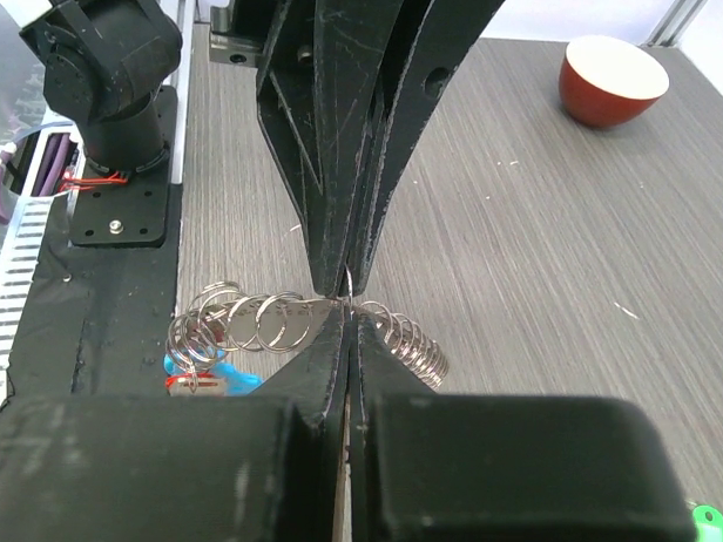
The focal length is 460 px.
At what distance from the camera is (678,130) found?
22.17 inches

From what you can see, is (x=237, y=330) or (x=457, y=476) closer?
(x=457, y=476)

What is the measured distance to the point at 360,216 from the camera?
15.1 centimetres

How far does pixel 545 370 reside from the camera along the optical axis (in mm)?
354

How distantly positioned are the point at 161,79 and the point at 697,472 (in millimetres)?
480

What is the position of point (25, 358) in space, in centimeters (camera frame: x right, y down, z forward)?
(-22.3, 5.8, 29.9)

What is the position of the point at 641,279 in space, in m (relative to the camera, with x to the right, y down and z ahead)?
(0.256, 0.008, 0.420)

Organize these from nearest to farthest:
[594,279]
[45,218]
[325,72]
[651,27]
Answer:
[325,72]
[45,218]
[594,279]
[651,27]

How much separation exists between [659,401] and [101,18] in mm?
478

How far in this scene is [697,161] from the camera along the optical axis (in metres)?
0.53

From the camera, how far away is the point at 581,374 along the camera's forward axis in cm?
35.6

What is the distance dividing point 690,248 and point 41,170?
1.996 ft

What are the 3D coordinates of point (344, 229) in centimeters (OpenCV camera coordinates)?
(-0.6, -1.4, 15.0)

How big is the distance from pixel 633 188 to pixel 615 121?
0.269 ft

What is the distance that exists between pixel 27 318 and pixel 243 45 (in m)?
0.27

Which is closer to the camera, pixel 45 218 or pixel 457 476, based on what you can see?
pixel 457 476

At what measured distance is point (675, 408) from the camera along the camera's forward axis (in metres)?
0.35

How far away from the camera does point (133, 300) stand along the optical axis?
1.098ft

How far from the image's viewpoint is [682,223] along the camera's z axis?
0.47 metres

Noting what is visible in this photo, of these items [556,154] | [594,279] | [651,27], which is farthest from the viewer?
[651,27]

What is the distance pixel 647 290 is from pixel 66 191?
0.51 m

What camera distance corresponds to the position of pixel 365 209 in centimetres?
15.0

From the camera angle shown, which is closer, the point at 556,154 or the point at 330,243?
the point at 330,243
